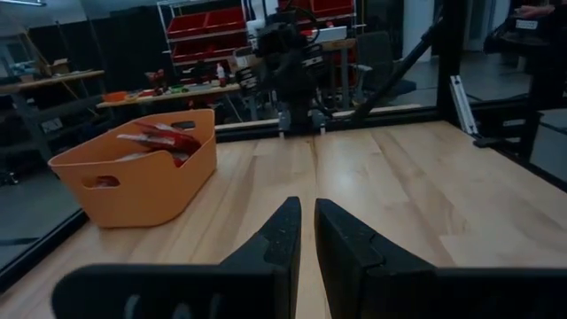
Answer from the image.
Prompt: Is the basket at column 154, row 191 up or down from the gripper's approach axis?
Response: down

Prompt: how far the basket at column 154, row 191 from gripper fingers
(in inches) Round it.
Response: 15

